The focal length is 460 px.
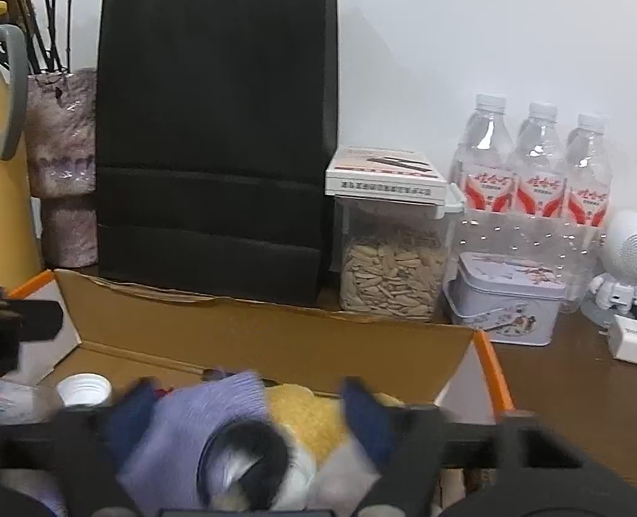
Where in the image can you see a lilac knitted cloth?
(203, 415)

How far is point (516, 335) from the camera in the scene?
0.407 metres

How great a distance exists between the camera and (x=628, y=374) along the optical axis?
0.363 meters

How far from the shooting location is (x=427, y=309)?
1.426 feet

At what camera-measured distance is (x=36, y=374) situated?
28.5 cm

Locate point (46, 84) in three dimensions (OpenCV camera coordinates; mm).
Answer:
(-287, -194, 404)

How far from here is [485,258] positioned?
0.447 m

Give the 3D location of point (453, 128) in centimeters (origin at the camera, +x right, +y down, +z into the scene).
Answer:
(15.5, -14.5, 48.5)

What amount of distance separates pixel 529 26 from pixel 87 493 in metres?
0.552

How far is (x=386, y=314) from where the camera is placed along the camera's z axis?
1.442 ft

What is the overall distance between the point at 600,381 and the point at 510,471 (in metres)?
0.378

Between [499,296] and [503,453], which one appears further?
[499,296]

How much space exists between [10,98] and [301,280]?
318mm

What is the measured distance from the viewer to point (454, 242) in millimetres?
470

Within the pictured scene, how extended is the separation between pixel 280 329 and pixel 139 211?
0.243 m

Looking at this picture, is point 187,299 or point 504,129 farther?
point 504,129

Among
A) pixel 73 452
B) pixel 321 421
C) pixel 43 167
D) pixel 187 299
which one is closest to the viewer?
pixel 73 452

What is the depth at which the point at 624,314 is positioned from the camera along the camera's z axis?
0.462 meters
